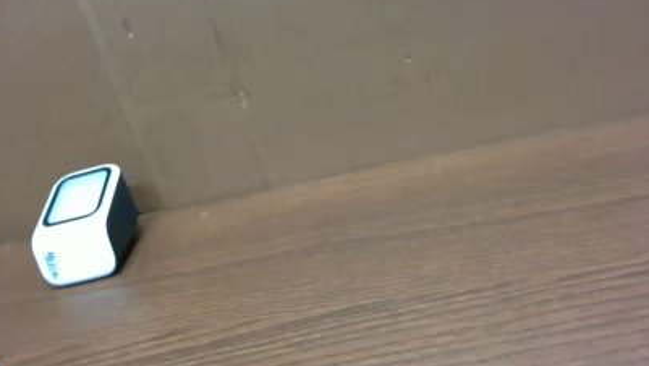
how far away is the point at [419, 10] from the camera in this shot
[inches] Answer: Roughly 21.7 inches from the viewpoint.
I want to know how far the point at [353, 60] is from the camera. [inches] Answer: Roughly 22.8 inches.
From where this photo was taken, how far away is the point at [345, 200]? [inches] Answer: I'd estimate 22.5 inches.
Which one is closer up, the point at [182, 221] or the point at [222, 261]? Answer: The point at [222, 261], I think.
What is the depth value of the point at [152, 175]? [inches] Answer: Maybe 26.2 inches.
